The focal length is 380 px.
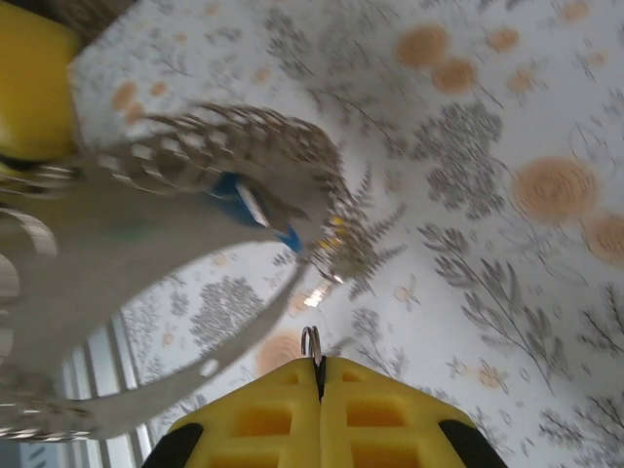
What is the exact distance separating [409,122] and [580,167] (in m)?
0.109

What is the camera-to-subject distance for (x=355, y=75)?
302 millimetres

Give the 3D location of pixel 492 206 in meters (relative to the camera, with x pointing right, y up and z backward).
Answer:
(0.106, 0.016, -0.226)

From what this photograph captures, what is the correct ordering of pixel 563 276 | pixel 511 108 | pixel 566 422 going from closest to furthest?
pixel 566 422
pixel 563 276
pixel 511 108

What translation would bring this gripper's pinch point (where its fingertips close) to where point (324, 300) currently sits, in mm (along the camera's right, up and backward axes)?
(5, -8, -157)

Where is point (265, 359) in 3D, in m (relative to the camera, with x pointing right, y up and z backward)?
(-0.033, -0.084, -0.253)

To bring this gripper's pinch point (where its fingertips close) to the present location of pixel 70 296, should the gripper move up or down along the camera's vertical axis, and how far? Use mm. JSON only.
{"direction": "up", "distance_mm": 18}

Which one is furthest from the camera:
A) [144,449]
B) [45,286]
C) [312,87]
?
[312,87]

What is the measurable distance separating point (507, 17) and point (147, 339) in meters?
0.358

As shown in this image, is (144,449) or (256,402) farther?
(144,449)

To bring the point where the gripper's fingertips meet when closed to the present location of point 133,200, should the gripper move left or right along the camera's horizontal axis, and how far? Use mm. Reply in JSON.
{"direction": "left", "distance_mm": 55}

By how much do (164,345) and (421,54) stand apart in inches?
11.62

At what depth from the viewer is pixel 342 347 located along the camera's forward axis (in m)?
0.235

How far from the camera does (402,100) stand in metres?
0.276

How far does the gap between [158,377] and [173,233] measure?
20.2cm

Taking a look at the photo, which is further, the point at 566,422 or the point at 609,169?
the point at 609,169

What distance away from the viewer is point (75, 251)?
10.4 centimetres

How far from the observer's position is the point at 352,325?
0.237 metres

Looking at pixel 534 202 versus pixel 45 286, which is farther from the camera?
pixel 534 202

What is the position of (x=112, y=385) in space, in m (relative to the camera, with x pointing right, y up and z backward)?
(-0.161, -0.121, -0.300)

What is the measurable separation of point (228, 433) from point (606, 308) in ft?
0.666

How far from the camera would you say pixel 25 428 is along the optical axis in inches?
4.32

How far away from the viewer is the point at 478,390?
19.9 centimetres

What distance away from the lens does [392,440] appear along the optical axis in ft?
0.192

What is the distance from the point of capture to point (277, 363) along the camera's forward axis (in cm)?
24.9

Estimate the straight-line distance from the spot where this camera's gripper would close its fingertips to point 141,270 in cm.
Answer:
7.0

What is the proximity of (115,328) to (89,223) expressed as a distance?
25.3 cm
